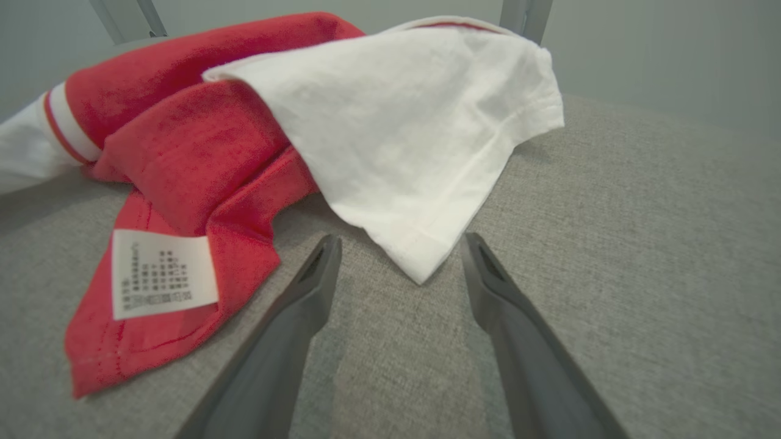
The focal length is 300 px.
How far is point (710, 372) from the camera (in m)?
0.094
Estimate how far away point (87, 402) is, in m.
0.097
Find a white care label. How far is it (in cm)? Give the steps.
Position in the image: (161, 275)
Edges: (161, 234), (166, 313)
Span in pixels = √((166 − 161)² + (313 − 234)²) = 79 px
True span ≈ 2.6 cm
Distance = focal length × true span / span in pixels = 300 × 2.6 / 79 = 9.9 cm
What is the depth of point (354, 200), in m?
0.126
